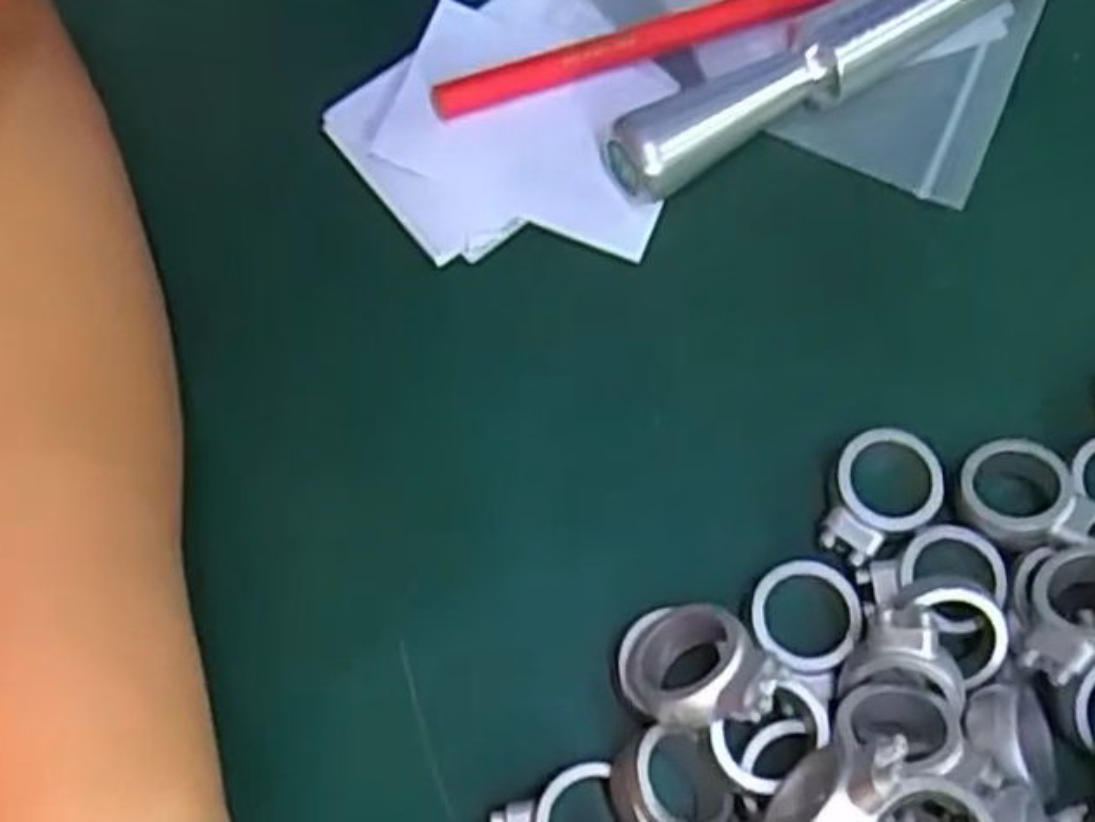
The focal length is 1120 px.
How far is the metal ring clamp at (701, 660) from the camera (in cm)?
23.6
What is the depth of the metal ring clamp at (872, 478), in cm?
26.4
